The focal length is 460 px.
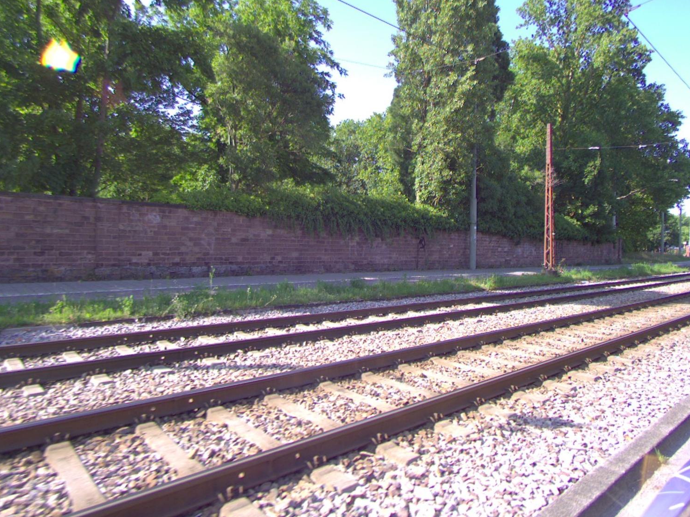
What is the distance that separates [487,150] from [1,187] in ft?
78.5

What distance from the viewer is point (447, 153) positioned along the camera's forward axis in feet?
81.0

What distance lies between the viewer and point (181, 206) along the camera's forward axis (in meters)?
14.7

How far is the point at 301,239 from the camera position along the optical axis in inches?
717

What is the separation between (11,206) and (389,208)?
14627mm

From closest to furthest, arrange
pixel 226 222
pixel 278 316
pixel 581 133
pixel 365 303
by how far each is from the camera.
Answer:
pixel 278 316 < pixel 365 303 < pixel 226 222 < pixel 581 133

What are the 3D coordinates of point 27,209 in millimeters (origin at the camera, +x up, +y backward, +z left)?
(1261, -11829, 8489)

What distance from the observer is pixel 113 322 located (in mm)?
7950

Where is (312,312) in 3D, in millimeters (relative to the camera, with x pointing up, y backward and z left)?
(-1144, -10083, 730)

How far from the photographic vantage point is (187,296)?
1008cm

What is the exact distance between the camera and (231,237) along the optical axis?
633 inches

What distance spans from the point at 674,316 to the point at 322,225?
11618 millimetres

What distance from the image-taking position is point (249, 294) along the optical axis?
10571mm

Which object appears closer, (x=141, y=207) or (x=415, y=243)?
(x=141, y=207)

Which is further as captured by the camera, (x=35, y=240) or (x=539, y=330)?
(x=35, y=240)

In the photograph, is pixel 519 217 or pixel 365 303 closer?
pixel 365 303

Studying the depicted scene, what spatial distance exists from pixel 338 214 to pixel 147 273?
801 centimetres

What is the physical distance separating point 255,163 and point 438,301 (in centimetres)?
923

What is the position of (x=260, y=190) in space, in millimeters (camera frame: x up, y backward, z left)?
(2550, -17863, 3330)

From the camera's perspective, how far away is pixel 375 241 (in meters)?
21.1

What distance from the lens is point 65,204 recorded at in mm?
12440

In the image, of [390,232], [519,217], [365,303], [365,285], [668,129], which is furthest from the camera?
[668,129]

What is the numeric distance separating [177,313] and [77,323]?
1.72 metres
